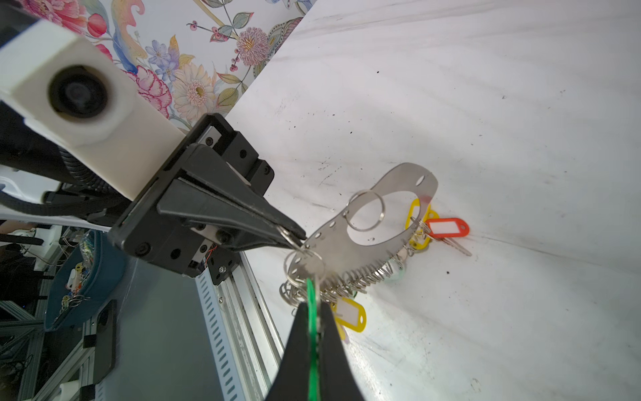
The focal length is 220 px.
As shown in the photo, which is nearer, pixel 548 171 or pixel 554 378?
pixel 554 378

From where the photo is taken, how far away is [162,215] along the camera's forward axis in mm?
128

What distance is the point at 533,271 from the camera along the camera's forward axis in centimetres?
21.5

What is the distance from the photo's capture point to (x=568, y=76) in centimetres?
24.9

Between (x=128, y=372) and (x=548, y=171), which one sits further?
(x=128, y=372)

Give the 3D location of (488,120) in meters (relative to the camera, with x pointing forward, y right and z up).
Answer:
(0.277, 0.218, 0.080)

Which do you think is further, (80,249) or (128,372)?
(80,249)

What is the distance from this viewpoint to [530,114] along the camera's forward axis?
0.26 m

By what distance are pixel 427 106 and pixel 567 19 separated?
0.553 feet

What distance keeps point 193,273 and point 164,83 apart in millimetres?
551

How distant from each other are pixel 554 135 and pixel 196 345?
58.6 cm

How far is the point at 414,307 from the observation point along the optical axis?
0.25 m

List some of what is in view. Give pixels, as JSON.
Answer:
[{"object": "blue bin", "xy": [79, 277]}, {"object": "keyring", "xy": [383, 212]}]

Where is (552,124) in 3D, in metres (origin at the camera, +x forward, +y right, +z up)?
(0.243, 0.262, 0.066)

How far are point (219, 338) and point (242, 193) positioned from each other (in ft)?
1.20

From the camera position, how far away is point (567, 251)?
0.683ft

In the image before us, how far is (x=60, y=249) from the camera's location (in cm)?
90.1

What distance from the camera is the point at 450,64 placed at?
32.5cm
